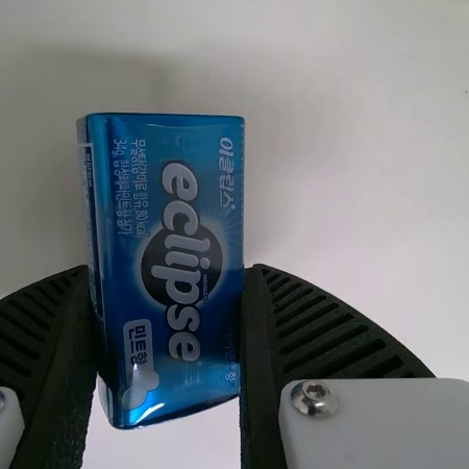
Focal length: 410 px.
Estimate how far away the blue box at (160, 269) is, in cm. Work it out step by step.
Actual size ≈ 7.2 cm
Edge pixels: (160, 115), (160, 420)
Size in the image = 420 − 115 = 305 px
Distance = focal length × actual size ÷ size in the image = 410 × 7.2 ÷ 305 = 9.7 cm
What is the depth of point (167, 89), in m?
0.133
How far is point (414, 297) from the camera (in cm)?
17.7
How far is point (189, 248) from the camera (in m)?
0.096
